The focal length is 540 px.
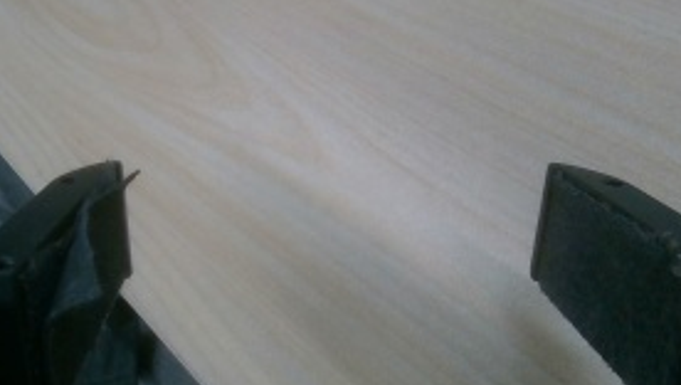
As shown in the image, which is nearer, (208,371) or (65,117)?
(208,371)

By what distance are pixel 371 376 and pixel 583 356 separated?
0.148 feet

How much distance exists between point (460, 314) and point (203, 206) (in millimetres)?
75

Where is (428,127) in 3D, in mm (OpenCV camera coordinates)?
(23, -18, 148)

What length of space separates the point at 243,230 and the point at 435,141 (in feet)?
0.188

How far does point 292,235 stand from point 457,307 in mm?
45

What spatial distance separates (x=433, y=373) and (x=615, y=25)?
10.3 centimetres

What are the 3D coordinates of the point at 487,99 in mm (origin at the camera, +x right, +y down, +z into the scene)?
(39, -25, 148)

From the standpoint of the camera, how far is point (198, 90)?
169 mm

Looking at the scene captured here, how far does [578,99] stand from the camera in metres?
0.143

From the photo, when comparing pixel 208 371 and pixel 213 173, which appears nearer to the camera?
pixel 208 371

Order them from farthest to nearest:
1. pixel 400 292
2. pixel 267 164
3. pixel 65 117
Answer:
pixel 65 117, pixel 267 164, pixel 400 292

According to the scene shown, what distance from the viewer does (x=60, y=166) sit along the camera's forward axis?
16.8cm

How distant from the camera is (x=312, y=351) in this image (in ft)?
0.434

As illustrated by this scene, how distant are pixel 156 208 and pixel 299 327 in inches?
2.22

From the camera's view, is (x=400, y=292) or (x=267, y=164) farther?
(x=267, y=164)

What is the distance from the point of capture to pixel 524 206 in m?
0.136

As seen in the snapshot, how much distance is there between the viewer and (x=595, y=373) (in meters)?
0.120

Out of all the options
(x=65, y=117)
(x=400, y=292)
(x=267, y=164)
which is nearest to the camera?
(x=400, y=292)

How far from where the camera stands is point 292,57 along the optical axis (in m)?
0.166

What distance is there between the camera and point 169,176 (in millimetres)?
159

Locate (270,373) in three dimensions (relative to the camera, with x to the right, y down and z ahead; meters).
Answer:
(-0.017, 0.044, 0.132)

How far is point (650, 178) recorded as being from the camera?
0.436 feet
